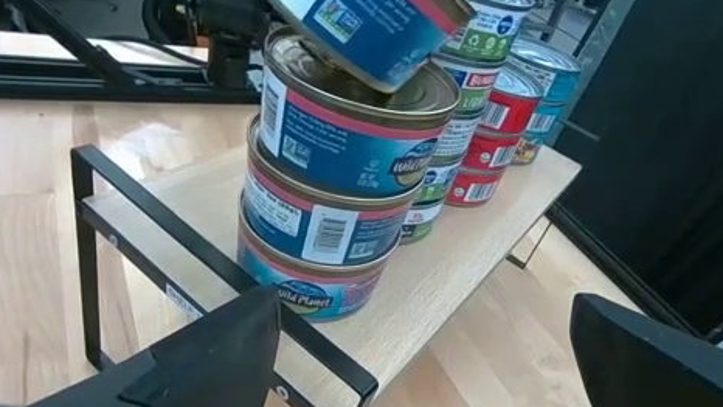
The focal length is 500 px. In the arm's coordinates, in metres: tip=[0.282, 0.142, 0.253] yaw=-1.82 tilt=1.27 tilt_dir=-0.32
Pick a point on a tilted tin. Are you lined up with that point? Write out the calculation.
Tilted tin: at (352, 10)
Spot straight below the gripper: below the image
Error right in the image ≈ -0.029 m
Error up in the image ≈ 0.093 m
Image right, in the arm's axes = (cos(yaw), sin(yaw)) = (cos(-1.82), sin(-1.82)) = (-0.247, -0.969)
Image up, in the arm's axes = (-sin(yaw), cos(yaw)) = (0.969, -0.247)
Move = error right · image right + error up · image up = -0.029 · (-0.247, -0.969) + 0.093 · (0.969, -0.247) = (0.097, 0.005) m
Target = tip + move = (0.282, 0.142) + (0.097, 0.005) = (0.379, 0.147) m
Distance to move = √(0.097² + 0.005²) = 0.097 m
Lined up (within 0.02 m)? 0.097 ≥ 0.02, so no
